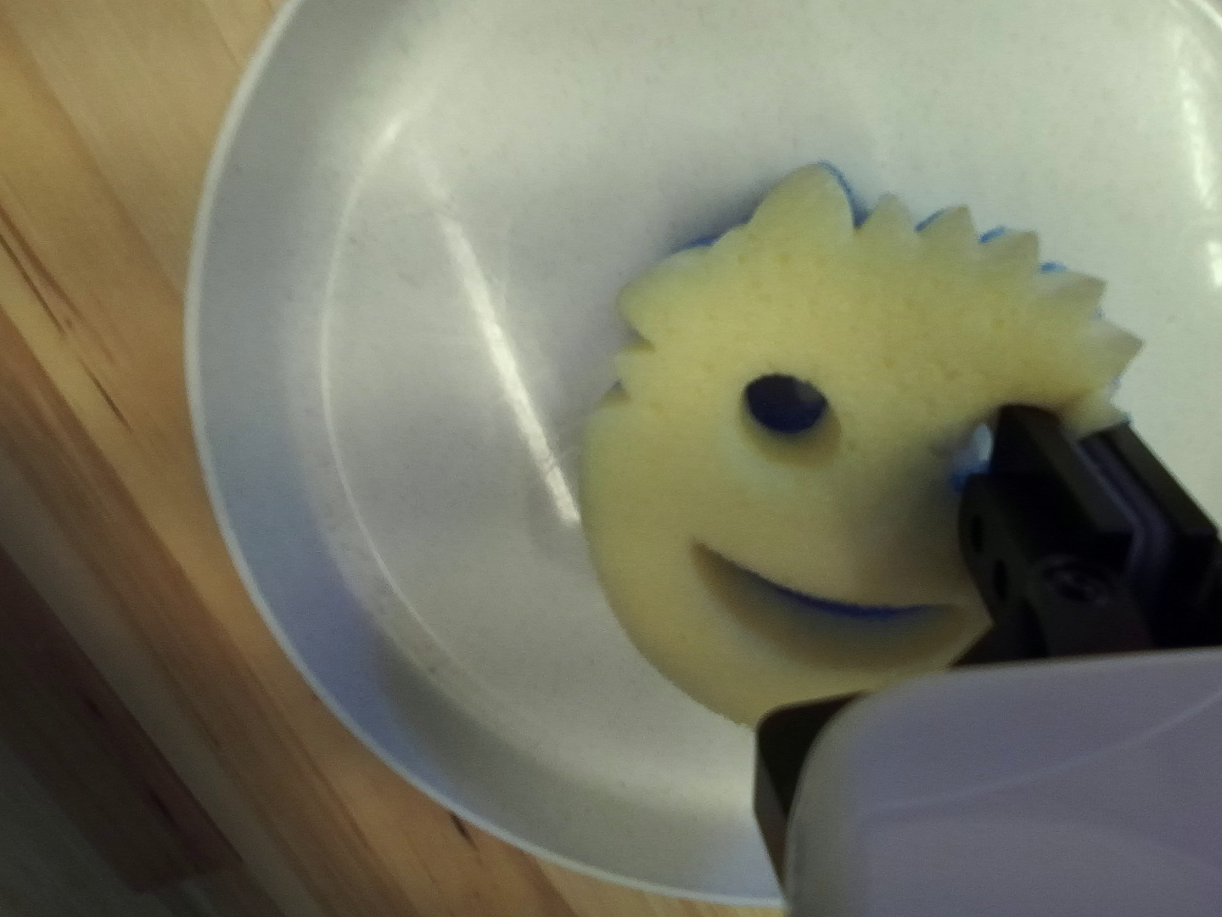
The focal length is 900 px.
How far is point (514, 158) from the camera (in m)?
0.176
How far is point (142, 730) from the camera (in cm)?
23.0
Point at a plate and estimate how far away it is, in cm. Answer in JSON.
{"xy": [486, 148], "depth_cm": 17.5}
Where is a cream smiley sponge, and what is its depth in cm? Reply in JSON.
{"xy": [843, 332], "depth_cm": 14.5}
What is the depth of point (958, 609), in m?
0.167
